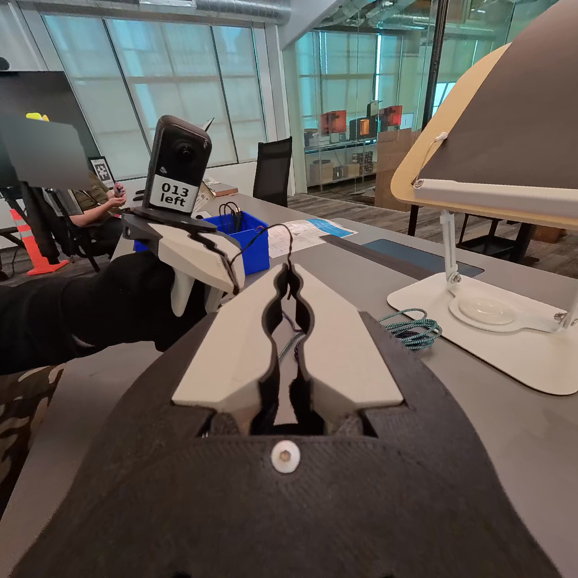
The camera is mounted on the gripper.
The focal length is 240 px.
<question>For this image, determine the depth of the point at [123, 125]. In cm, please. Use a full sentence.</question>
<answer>The distance between the lens and the point at [123, 125] is 394 cm.</answer>
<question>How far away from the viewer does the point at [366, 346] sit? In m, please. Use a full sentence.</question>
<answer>From the lens, the point at [366, 346] is about 0.08 m away.</answer>
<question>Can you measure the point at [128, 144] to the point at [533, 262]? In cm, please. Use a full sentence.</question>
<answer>The real-world distance between the point at [128, 144] and the point at [533, 262] is approximately 550 cm.</answer>
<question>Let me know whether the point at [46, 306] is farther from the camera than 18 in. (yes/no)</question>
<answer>No</answer>
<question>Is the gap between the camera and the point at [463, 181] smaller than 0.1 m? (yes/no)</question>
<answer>No</answer>
